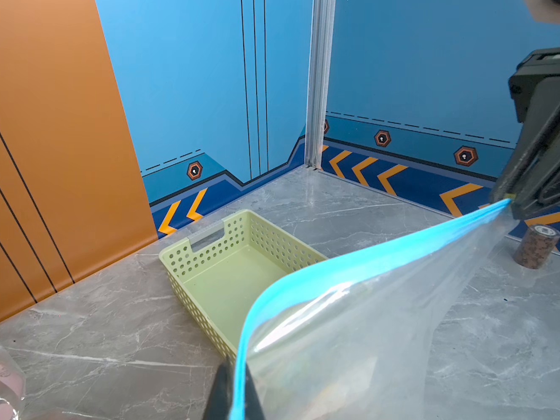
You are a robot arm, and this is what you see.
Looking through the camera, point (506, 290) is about 55 centimetres away.
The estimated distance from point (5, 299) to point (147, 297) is 27 centimetres.
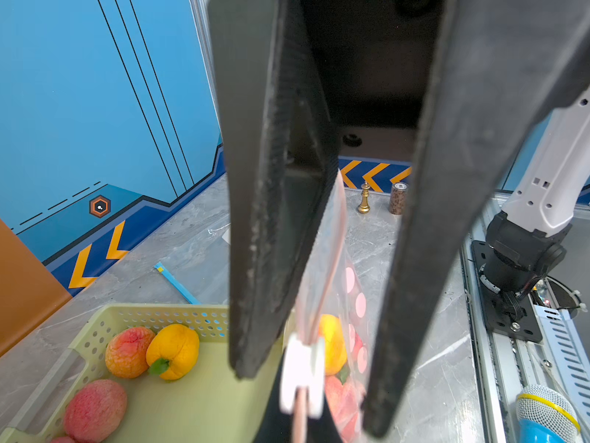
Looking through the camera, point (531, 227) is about 34 centimetres away.
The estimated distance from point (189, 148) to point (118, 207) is 26 centimetres.
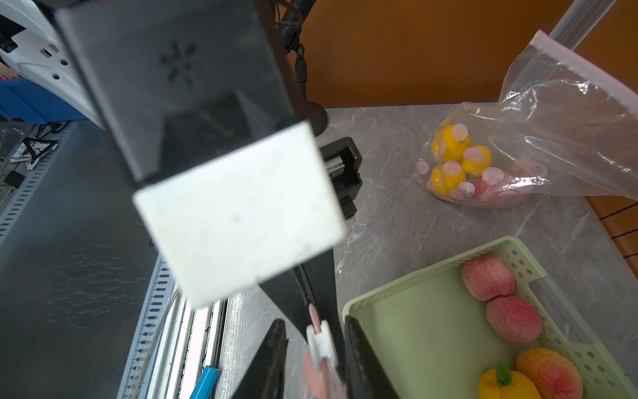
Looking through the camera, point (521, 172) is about 34 centimetres away.
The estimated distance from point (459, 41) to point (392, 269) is 50 centimetres.
